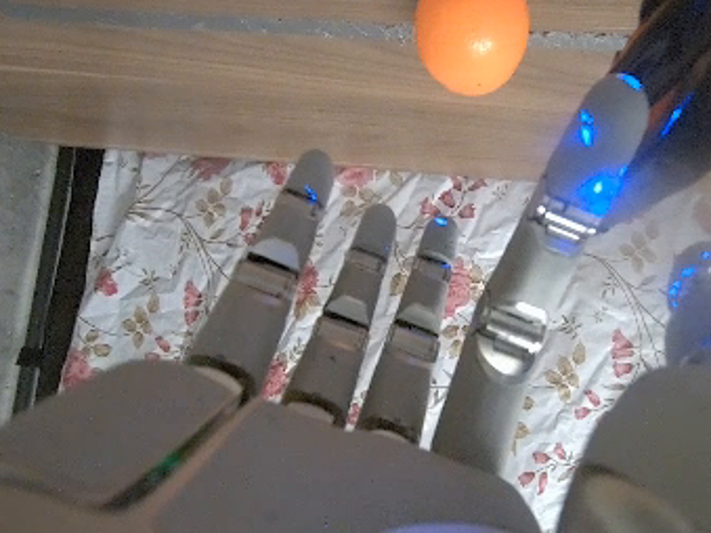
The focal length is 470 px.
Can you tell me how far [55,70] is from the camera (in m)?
0.544

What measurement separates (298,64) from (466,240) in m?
0.276

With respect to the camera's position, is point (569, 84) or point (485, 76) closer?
point (485, 76)

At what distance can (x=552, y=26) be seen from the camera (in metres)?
0.352

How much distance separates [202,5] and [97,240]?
42.0 centimetres

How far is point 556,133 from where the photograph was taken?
48.1cm

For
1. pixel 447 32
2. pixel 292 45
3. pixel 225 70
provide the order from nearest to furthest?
pixel 447 32 → pixel 292 45 → pixel 225 70

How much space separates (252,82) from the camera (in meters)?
0.501

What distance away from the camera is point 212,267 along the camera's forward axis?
67.6cm

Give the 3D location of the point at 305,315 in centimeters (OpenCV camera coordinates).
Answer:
(-6.1, 6.2, 63.2)

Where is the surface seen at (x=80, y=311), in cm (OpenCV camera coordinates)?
(-36.2, 6.2, 71.1)

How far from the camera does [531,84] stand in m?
0.419

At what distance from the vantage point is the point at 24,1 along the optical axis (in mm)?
450

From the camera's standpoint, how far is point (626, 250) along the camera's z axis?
21.58 inches

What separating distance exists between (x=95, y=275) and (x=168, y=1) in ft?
1.372

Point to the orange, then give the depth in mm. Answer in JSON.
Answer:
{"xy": [472, 22], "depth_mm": 289}

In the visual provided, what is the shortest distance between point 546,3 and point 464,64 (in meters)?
0.091
